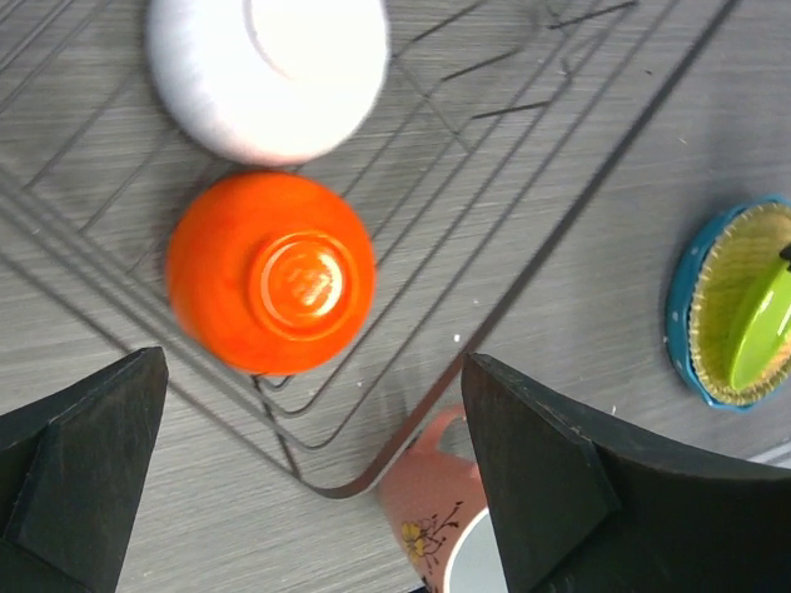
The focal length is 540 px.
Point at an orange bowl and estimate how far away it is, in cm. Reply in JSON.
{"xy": [269, 272], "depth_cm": 23.8}
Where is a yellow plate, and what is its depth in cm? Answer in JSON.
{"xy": [724, 280], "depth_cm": 44.1}
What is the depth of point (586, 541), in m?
0.08
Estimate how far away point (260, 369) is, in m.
0.27
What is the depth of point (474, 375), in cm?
13.8
